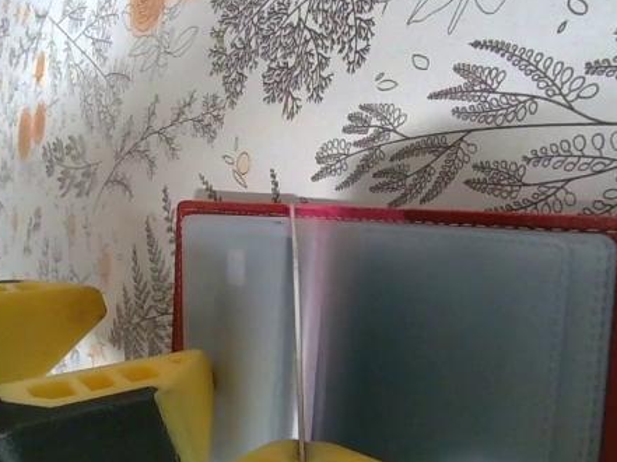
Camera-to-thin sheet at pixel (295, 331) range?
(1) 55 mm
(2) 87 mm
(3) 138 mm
(3) 138 mm
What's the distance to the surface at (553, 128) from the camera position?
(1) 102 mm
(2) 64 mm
(1) 102 mm
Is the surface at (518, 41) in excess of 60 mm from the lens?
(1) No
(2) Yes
(2) Yes
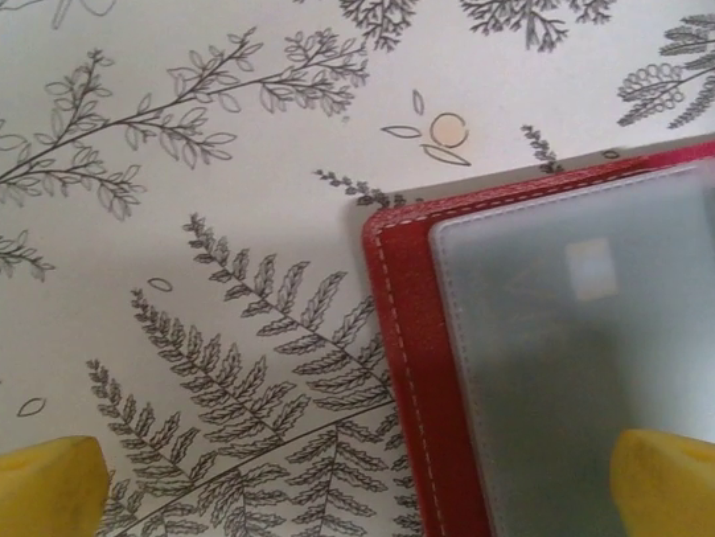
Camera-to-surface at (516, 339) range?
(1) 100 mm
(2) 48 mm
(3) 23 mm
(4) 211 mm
(1) 100 mm
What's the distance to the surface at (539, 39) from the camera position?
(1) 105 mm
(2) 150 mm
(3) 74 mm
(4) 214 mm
(1) 105 mm
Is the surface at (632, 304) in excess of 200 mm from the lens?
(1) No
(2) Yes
(1) No
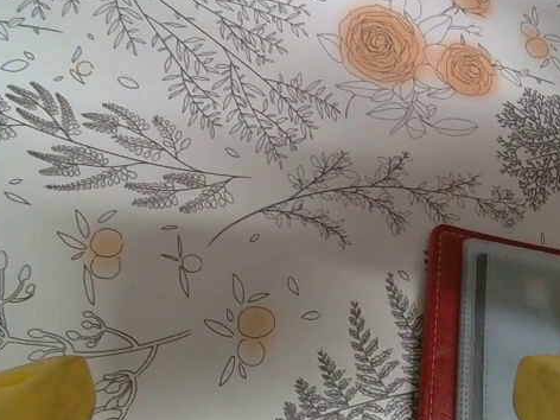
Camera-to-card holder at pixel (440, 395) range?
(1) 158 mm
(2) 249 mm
(1) 158 mm
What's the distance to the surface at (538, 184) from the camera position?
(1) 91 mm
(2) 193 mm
(2) 193 mm
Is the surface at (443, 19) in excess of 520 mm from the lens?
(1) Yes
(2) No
(2) No
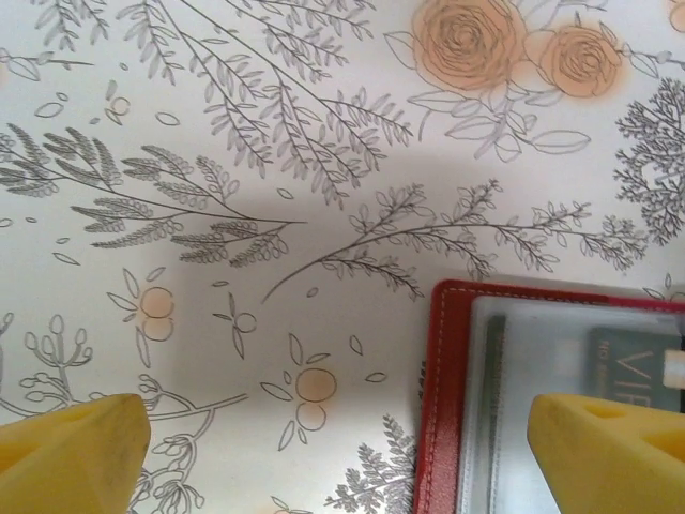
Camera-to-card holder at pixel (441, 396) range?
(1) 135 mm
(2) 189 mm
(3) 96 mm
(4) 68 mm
(1) 135 mm
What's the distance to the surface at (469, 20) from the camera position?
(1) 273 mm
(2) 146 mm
(2) 146 mm
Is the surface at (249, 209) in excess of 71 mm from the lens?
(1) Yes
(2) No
(1) Yes
